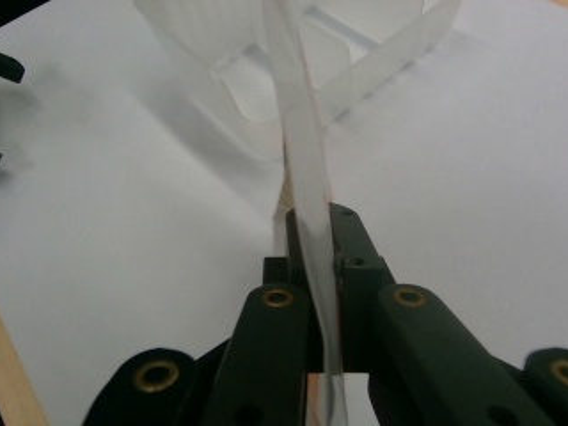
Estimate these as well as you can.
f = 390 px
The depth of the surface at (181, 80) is 35.2cm.
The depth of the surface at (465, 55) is 32.4cm.
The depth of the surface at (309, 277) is 8.1cm.
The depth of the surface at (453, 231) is 25.3cm.
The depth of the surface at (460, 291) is 23.4cm.
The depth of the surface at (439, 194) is 26.7cm.
